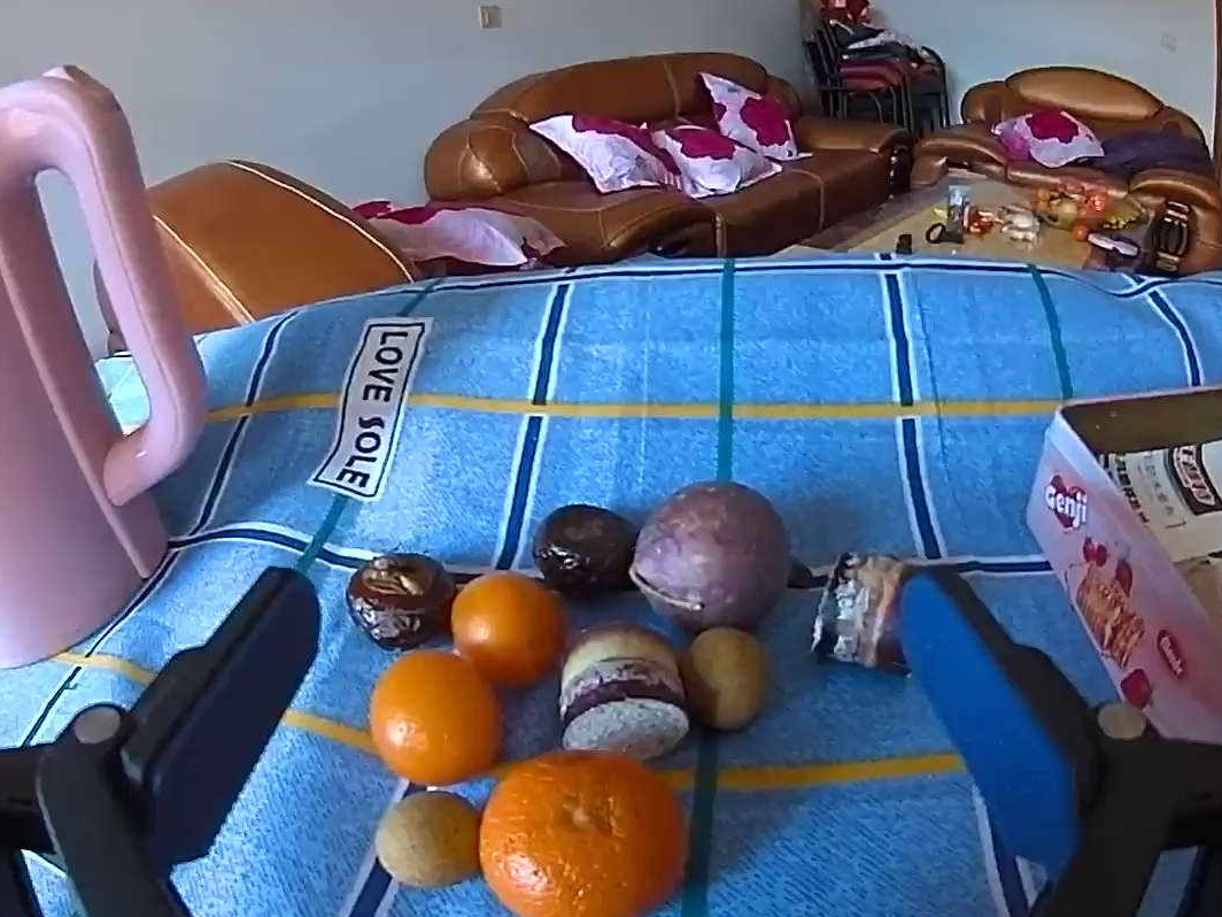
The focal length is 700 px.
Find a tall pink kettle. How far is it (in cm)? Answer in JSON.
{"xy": [37, 517], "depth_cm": 20.2}
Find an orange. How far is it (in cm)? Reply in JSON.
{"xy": [579, 833], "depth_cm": 12.3}
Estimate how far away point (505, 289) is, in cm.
34.8
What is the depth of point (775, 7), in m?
3.70
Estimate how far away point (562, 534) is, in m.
0.23
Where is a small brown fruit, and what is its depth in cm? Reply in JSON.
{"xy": [726, 662], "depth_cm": 17.7}
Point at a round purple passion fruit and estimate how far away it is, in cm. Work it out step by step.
Location: (713, 559)
Endpoints: (666, 617), (763, 496)
Apparent size = sqrt((763 - 666)^2 + (617 - 496)^2) = 155 px
Actual size ≈ 4.6 cm
Distance = focal length * actual size / apparent size = 700 * 4.6 / 155 = 20.8 cm
